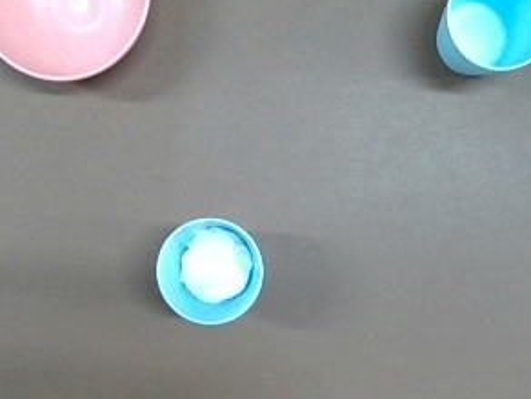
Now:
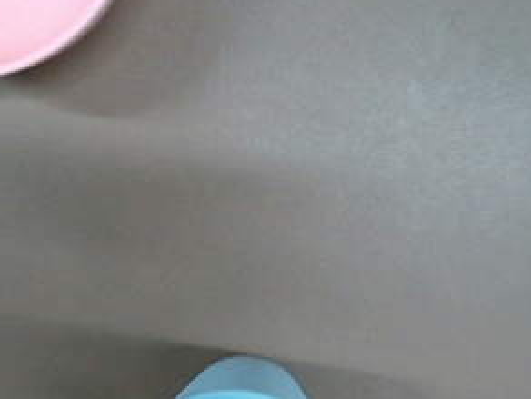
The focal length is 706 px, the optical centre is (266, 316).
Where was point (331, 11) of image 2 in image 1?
[250, 39]
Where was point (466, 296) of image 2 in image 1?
[335, 186]
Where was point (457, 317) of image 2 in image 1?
[332, 199]
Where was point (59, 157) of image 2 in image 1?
[109, 125]
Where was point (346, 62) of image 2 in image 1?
[259, 65]
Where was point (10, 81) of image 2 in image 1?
[81, 86]
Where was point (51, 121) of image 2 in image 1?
[105, 106]
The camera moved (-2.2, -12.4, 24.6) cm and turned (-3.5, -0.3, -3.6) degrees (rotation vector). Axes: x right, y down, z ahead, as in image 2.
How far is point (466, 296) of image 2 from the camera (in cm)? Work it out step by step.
Match in image 1: (335, 186)
Lens distortion: small
Corrected for the turn = (335, 186) rotated by (3.5, 0.3, 3.6) degrees = (349, 146)
Disparity in y = 146 − 296 = -150 px
Pixels from centre = 146 − 316 = -170 px
Depth = (focal length × move down − pixels from centre × move ahead) / disparity = (706 × (-12.4) − (-170) × 24.6) / (-150) = (-8754.4 − (-4182)) / (-150) = -4572.4 / (-150) = 30.5 cm
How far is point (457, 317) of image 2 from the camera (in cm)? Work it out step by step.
Match in image 1: (332, 199)
Lens distortion: small
Corrected for the turn = (332, 199) rotated by (3.5, 0.3, 3.6) degrees = (345, 159)
Disparity in y = 159 − 317 = -158 px
Pixels from centre = 159 − 316 = -157 px
Depth = (focal length × move down − pixels from centre × move ahead) / disparity = (706 × (-12.4) − (-157) × 24.6) / (-158) = (-8754.4 − (-3862.2)) / (-158) = -4892.2 / (-158) = 31.0 cm
